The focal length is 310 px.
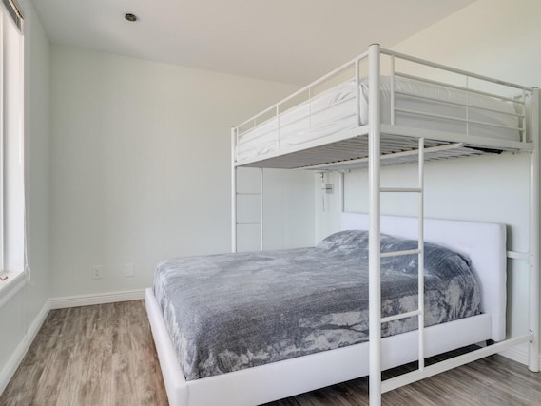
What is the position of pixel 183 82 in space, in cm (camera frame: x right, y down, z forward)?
(-100, -138, 360)

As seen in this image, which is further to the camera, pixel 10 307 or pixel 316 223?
pixel 316 223

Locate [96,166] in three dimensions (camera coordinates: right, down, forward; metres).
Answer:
(-1.80, -0.37, 3.24)

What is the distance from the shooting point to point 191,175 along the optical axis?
365cm

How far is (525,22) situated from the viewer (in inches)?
81.8

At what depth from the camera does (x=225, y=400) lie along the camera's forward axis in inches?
54.6

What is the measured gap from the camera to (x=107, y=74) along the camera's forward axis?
3279 mm

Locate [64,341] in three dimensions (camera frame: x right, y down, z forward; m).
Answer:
(-1.56, 1.05, 2.36)

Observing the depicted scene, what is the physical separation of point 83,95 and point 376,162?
3.09m

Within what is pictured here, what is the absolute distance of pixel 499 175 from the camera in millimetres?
2228

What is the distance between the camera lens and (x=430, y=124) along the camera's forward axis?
168 cm

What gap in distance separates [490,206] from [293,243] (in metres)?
2.42

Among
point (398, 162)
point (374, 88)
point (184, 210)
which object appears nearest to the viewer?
point (374, 88)

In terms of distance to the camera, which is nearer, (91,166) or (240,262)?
(240,262)

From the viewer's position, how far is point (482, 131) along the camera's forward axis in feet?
6.15

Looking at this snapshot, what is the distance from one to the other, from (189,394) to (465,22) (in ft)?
10.1

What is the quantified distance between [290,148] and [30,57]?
7.05 feet

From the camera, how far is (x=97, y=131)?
3.25 metres

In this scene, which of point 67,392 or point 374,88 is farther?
point 67,392

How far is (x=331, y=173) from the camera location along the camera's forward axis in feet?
13.1

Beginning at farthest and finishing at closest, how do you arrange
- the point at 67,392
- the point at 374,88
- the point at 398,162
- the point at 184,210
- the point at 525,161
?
1. the point at 184,210
2. the point at 398,162
3. the point at 525,161
4. the point at 67,392
5. the point at 374,88

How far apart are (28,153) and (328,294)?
240 cm

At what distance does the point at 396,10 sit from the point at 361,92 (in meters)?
1.48
